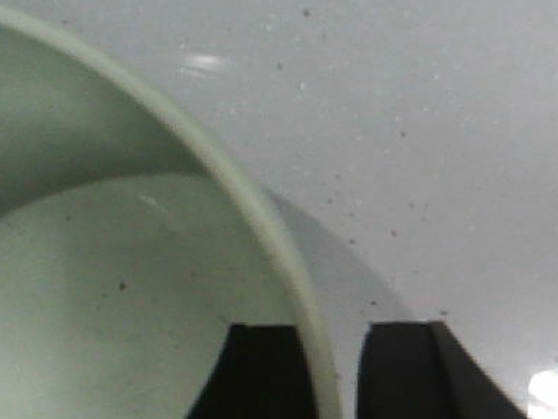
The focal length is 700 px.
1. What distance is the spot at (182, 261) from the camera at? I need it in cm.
Around 15 cm
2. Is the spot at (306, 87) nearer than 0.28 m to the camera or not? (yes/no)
Yes
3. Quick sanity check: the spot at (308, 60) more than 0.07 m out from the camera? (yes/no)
Yes
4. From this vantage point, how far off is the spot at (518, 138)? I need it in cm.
Around 14 cm
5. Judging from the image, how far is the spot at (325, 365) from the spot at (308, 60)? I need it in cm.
Around 7 cm
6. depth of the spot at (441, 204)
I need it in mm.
Around 149 mm
